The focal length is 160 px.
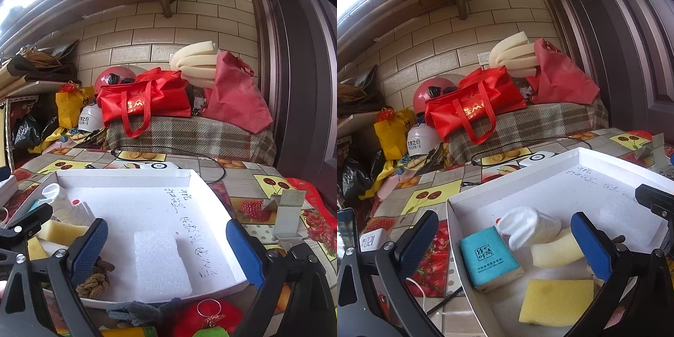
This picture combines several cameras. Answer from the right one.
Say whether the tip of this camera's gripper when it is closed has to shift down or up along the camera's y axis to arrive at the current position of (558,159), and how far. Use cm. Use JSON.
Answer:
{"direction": "up", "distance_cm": 5.4}

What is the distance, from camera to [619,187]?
0.231 m

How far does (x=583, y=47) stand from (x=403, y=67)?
107.0 centimetres

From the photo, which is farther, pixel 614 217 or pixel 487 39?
pixel 487 39

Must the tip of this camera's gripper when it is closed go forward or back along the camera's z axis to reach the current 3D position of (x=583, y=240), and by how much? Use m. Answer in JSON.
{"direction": "back", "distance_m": 0.045}

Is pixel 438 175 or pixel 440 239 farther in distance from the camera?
pixel 438 175

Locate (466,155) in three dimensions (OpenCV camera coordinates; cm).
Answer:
(-16.3, -5.3, 65.6)

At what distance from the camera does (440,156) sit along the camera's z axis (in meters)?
0.686

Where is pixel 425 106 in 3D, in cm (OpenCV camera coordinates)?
(-33.8, -26.1, 58.0)

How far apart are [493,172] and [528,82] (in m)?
0.539

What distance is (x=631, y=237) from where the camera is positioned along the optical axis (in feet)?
0.461

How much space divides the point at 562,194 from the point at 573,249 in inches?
5.45

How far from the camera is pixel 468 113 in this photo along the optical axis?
0.564m

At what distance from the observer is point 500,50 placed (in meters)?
0.569

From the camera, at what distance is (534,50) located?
1.789 feet

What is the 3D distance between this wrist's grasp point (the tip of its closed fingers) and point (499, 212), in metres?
0.126

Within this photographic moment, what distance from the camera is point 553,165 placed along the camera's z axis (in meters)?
0.317

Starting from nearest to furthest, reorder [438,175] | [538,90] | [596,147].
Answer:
1. [596,147]
2. [438,175]
3. [538,90]

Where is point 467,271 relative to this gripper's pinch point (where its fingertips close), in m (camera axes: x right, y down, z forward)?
(-0.037, 0.068, 0.005)

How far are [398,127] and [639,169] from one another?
2.972 ft

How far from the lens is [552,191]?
27.5 centimetres

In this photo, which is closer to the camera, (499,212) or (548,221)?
(548,221)

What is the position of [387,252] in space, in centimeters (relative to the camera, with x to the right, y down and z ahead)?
(-5.9, 4.2, 5.6)

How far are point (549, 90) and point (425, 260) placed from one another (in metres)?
0.686

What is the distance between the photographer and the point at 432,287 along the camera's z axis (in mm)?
141

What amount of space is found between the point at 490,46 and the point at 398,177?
0.895 m

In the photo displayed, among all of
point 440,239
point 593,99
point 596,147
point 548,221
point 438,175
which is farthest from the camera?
point 593,99
